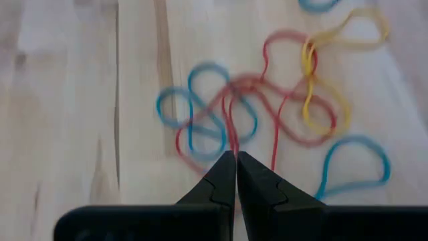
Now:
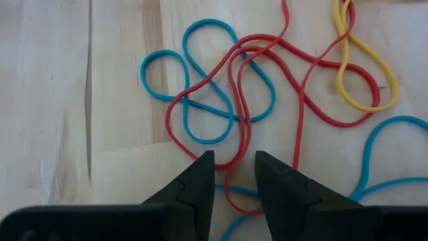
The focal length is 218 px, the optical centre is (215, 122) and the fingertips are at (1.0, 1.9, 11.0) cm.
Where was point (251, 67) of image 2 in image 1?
[239, 100]
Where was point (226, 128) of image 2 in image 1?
[220, 146]
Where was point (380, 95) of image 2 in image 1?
[336, 121]
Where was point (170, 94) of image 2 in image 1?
[178, 121]
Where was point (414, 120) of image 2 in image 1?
[361, 141]
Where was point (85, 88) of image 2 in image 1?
[114, 113]
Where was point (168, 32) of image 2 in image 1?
[177, 72]
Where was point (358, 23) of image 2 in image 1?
[320, 66]
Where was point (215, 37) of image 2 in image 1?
[212, 76]
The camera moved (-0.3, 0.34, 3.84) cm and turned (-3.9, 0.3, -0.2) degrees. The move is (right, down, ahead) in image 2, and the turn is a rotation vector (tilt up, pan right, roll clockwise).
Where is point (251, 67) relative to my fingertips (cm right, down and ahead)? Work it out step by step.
In image 1: (239, 100)
Lens distortion: small
Without the rotation = (239, 100) rotated by (3.9, -0.3, 0.2) degrees = (238, 85)
Disparity in y = 85 - 67 = 18 px
Pixels from centre = 85 - 122 = -37 px
Depth = (focal length × move down - pixels from centre × move ahead) / disparity = (218 × 0.34 - (-37) × 3.84) / 18 = (74.12 - (-142.08)) / 18 = 216.2 / 18 = 12.0 cm
Right of the camera = (x - centre x) × depth / focal length = (251 - 215) × 12.0 / 218 = 2.0 cm
Down from the camera = (y - centre y) × depth / focal length = (67 - 122) × 12.0 / 218 = -3.0 cm
Offset = (right, down, depth) - fingertips = (2.0, -3.0, 12.0) - (1.0, 1.9, 11.0) = (1.0, -4.9, 1.0) cm
Is that point where the fingertips would close? no
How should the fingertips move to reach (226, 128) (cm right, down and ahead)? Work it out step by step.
In image 1: (220, 146)
Lens distortion: small
Without the rotation = (220, 146) rotated by (3.9, -0.3, 0.2) degrees = (219, 131)
Disparity in x = 219 - 226 = -7 px, too small to triangulate
Estimated depth ≈ 11.3 cm
Right of the camera = (x - centre x) × depth / focal length = (226 - 215) × 11.3 / 218 = 0.6 cm
Down from the camera = (y - centre y) × depth / focal length = (128 - 122) × 11.3 / 218 = 0.3 cm
Offset = (right, down, depth) - fingertips = (0.6, 0.3, 11.3) - (1.0, 1.9, 11.0) = (-0.4, -1.6, 0.3) cm
Is that point where the fingertips would close? maybe
